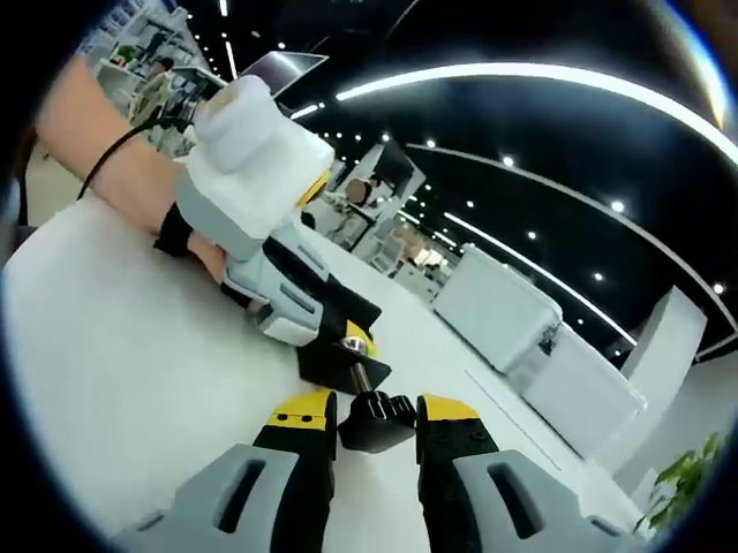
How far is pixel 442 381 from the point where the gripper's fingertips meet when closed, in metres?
0.198

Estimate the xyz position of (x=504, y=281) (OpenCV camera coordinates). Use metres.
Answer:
(0.388, 0.013, 0.689)

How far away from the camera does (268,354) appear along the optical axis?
132 millimetres

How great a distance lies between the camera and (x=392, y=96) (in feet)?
10.197

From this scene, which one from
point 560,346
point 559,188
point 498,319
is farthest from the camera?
point 559,188

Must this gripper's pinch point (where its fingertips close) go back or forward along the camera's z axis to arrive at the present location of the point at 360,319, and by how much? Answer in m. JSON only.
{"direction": "forward", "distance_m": 0.052}

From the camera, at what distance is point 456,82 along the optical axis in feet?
6.980

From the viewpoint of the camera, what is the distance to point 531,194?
305.4 cm

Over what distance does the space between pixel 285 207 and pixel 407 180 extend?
225.2 centimetres

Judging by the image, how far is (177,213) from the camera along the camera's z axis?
0.308ft

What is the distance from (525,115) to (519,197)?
1685 mm

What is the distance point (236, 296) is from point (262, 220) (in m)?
0.051

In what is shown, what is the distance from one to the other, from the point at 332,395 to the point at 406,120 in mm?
4480

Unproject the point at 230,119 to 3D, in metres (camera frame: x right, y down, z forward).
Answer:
(-0.058, -0.061, 0.065)

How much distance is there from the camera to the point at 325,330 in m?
0.143

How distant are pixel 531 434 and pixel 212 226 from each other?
1.707 feet

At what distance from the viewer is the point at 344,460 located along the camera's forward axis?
0.319 feet

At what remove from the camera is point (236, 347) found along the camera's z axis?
11.7 cm

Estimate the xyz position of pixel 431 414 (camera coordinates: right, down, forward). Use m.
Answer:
(0.020, 0.053, 0.082)

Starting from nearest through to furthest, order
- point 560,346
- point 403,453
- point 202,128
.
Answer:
1. point 202,128
2. point 403,453
3. point 560,346

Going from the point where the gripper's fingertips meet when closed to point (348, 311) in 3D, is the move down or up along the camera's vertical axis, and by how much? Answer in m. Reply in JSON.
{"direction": "up", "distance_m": 0.030}

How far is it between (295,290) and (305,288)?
20 mm

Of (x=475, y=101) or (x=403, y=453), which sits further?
(x=475, y=101)

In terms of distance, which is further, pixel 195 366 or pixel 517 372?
pixel 517 372

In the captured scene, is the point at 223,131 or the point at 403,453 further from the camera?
the point at 403,453

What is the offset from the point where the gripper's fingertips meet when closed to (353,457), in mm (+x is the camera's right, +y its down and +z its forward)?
(-25, 41, -25)

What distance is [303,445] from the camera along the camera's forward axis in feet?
0.202
